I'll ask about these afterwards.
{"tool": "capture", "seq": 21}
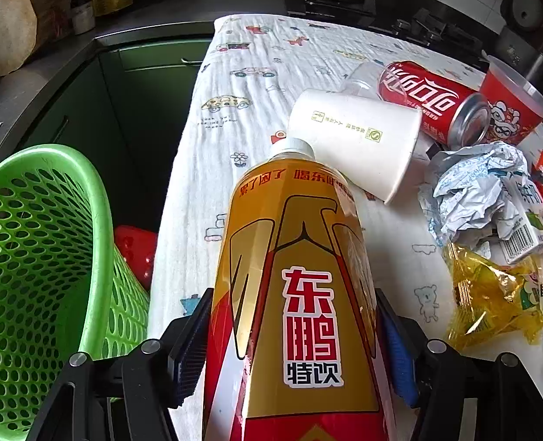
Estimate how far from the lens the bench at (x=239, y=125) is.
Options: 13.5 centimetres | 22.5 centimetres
22.5 centimetres
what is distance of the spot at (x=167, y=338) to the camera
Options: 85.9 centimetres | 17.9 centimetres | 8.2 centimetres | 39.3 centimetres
8.2 centimetres
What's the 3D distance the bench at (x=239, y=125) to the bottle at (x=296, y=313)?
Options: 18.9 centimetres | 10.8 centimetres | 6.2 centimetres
18.9 centimetres
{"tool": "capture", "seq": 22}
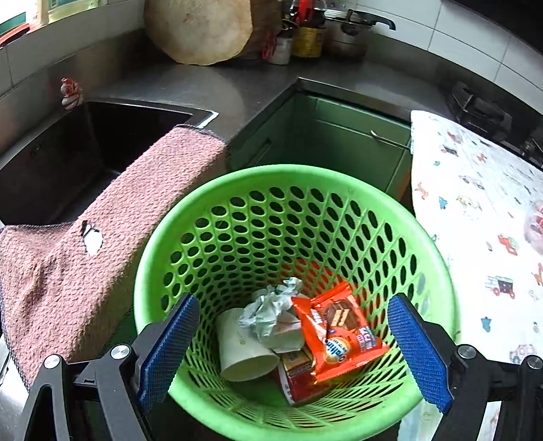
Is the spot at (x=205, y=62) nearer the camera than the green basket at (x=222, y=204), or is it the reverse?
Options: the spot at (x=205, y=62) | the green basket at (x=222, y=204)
the green basket at (x=222, y=204)
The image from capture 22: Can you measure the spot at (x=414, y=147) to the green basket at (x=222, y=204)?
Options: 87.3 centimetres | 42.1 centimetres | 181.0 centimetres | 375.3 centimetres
42.1 centimetres
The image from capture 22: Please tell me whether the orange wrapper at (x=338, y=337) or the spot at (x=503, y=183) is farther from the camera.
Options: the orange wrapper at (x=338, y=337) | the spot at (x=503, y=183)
the spot at (x=503, y=183)
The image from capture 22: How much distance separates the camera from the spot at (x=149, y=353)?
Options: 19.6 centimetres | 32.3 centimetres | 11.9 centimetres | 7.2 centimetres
7.2 centimetres
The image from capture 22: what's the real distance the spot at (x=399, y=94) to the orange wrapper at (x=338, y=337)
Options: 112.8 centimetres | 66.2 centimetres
66.2 centimetres
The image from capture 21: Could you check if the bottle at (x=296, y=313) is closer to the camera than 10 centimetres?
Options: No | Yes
Yes
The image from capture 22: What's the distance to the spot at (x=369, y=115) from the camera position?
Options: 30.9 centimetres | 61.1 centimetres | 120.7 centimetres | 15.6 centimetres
61.1 centimetres
